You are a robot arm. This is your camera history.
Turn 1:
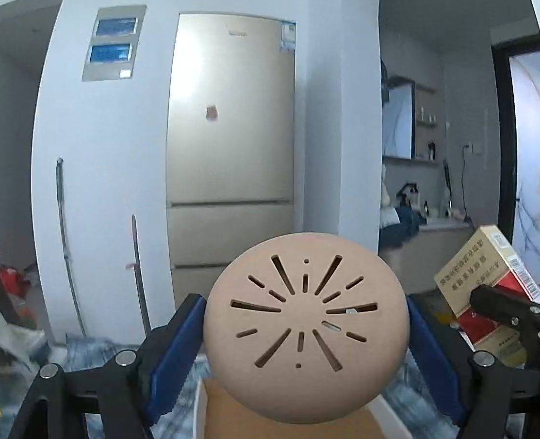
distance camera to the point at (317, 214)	1622 mm
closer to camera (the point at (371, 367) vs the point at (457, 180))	The point at (371, 367)
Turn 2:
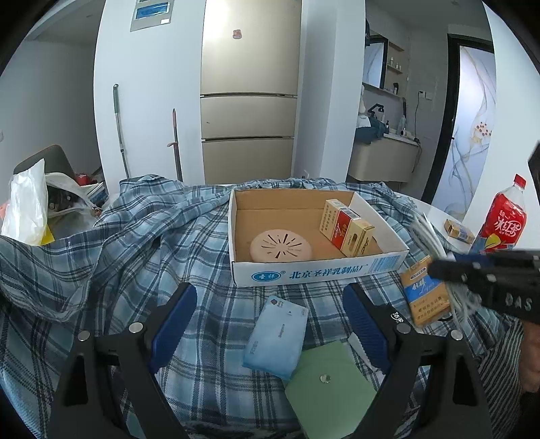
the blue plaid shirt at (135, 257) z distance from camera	233 mm
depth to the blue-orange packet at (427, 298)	184 mm
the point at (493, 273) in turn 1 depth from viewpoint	139 mm
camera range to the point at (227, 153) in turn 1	1144 mm
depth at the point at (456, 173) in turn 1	1947 mm
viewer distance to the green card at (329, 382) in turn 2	133 mm
